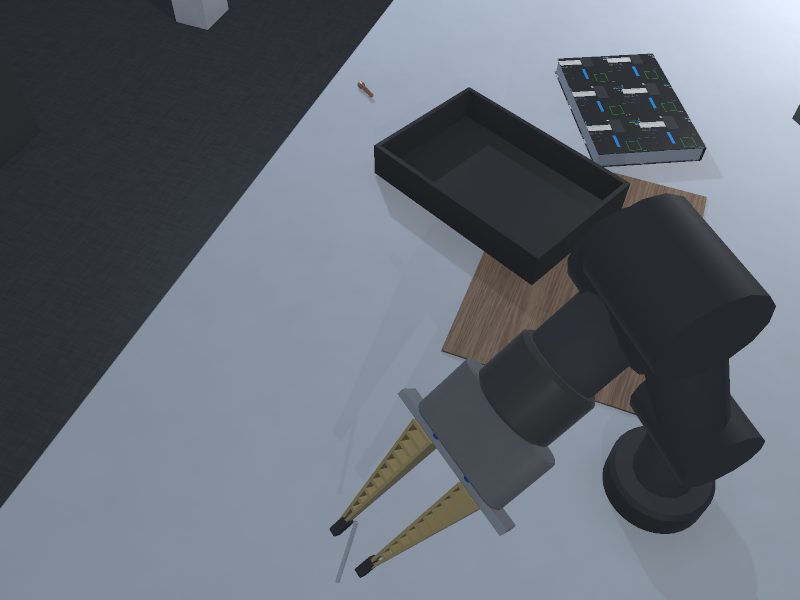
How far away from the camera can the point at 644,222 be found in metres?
0.397

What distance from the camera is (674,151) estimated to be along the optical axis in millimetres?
948

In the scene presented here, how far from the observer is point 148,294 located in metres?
1.717

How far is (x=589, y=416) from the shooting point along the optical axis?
727 millimetres

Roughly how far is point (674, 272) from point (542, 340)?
0.101m

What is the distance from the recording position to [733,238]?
87.9 centimetres

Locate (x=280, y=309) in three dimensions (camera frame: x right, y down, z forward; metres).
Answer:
(-0.127, 0.010, 0.800)

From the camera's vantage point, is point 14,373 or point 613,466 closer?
point 613,466

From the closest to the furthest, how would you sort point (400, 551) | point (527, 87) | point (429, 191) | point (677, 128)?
1. point (400, 551)
2. point (429, 191)
3. point (677, 128)
4. point (527, 87)

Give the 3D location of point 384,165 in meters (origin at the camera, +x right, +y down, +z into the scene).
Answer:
(-0.019, -0.162, 0.907)

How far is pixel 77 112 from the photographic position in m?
2.119

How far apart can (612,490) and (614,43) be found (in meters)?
0.733

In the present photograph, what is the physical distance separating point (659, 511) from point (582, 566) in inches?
3.12

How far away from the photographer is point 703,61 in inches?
43.33

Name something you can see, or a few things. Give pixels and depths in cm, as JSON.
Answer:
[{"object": "book", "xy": [628, 111], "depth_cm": 98.8}]

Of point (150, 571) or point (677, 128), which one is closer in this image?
point (150, 571)

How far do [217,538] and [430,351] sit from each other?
27.1cm

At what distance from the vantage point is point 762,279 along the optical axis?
840mm
